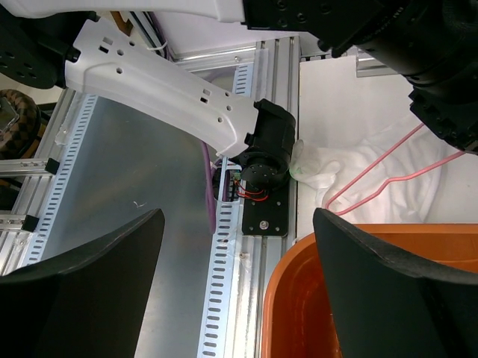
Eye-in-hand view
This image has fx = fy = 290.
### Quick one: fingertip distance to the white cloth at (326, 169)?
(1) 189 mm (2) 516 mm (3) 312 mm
3

